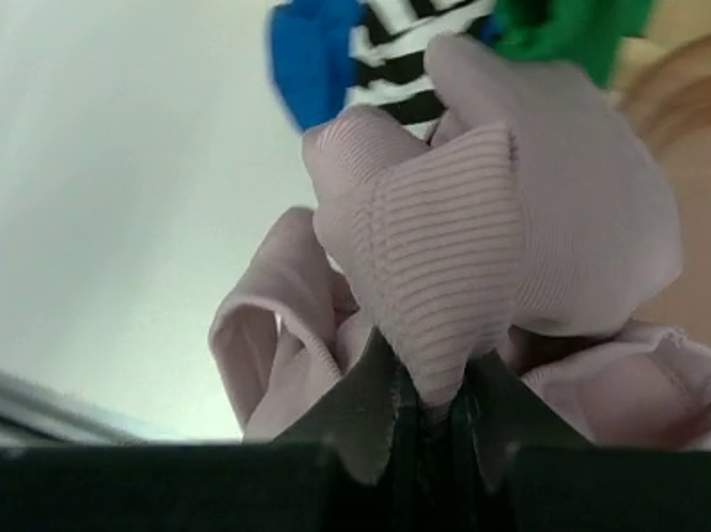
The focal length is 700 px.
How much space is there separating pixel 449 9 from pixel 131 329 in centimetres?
30.7

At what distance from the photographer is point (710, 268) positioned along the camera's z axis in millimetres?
437

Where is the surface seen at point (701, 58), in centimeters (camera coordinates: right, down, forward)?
(19.8, -12.0, 37.6)

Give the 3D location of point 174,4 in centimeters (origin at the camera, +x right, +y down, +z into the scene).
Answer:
(-13.9, -20.2, 54.9)

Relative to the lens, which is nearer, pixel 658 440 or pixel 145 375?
pixel 658 440

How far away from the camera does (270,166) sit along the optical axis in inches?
20.21

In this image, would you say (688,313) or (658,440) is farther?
(688,313)

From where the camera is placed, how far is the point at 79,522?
35mm

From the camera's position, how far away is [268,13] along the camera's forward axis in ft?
1.75

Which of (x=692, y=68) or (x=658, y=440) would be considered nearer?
(x=658, y=440)

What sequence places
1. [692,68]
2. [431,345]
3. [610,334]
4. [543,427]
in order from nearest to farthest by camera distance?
[543,427] → [431,345] → [610,334] → [692,68]

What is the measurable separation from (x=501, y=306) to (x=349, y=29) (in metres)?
0.38

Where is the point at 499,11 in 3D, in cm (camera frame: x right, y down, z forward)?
(5.9, -10.5, 28.0)

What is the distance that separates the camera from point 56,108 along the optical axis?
55.0 cm

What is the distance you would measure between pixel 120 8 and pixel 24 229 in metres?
0.18

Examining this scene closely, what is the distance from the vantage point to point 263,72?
52.7 centimetres

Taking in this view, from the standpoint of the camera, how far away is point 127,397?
0.50 m

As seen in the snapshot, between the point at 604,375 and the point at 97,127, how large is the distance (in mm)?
471

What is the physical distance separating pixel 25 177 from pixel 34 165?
11mm

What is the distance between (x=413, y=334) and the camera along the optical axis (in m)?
0.13

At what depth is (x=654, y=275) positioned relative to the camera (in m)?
0.16

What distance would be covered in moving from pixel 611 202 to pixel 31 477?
6.01 inches

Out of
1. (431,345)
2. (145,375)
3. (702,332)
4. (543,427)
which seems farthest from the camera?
(145,375)
